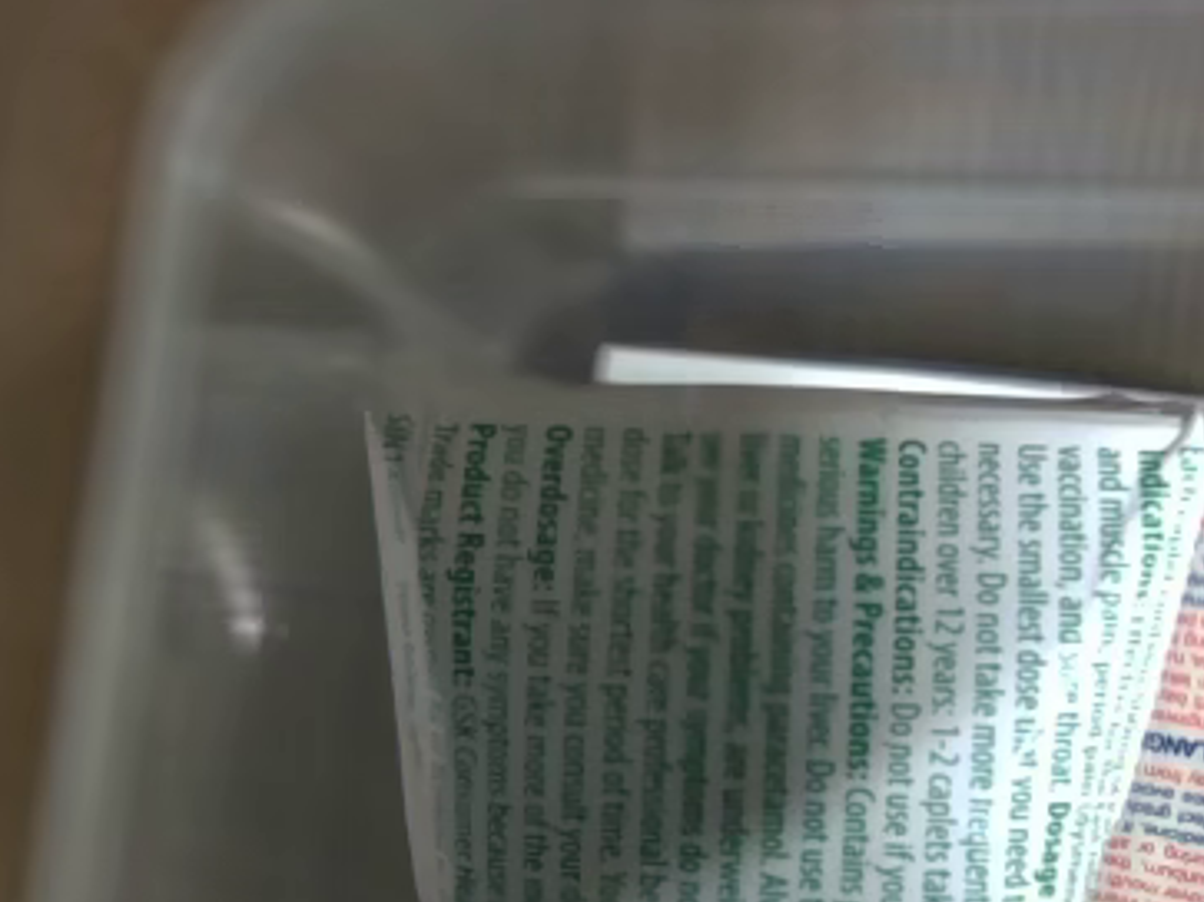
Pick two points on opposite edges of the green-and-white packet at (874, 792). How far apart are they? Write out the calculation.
True span ≈ 4.5 cm
Edges: (411, 799), (1127, 789)
Span in the image = √((1127 − 411)² + (799 − 789)²) = 716 px
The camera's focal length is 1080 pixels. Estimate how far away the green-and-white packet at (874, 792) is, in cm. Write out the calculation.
Distance from the camera = focal length × true span / span in the image = 1080 × 4.5 / 716 = 6.8 cm
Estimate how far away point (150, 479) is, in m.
0.232
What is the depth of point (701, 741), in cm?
6.5
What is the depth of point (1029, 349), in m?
0.178
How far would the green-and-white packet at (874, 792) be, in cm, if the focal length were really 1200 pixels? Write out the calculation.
Distance from the camera = focal length × true span / span in the image = 1200 × 4.5 / 716 = 7.5 cm
